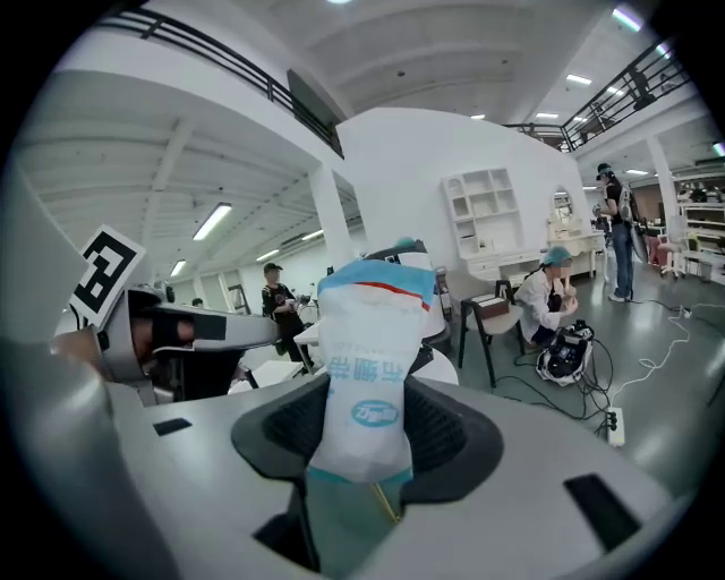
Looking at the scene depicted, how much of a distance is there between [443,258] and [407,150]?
206.0cm

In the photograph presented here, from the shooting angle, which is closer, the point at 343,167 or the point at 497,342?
the point at 497,342

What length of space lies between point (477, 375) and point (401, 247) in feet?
4.281

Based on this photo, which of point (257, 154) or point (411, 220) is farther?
point (411, 220)

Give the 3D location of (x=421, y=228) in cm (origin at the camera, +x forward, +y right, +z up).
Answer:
(272.2, 91.0, 107.6)

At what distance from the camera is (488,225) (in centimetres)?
229.0

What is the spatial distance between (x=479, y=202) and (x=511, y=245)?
86.0cm

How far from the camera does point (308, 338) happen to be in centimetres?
161.5

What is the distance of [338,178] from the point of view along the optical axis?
2.579 metres

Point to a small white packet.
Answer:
(368,373)

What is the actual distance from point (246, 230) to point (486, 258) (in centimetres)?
485.5

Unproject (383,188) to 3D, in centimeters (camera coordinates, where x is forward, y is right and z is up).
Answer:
(279.0, 27.5, 185.4)

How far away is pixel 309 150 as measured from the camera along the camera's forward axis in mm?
1770

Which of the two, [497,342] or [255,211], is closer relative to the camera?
[497,342]

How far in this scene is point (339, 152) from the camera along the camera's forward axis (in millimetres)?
2994

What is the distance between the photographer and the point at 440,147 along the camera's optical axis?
2.304 m

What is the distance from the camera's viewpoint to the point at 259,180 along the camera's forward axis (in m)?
2.245

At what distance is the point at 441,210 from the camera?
2556 millimetres
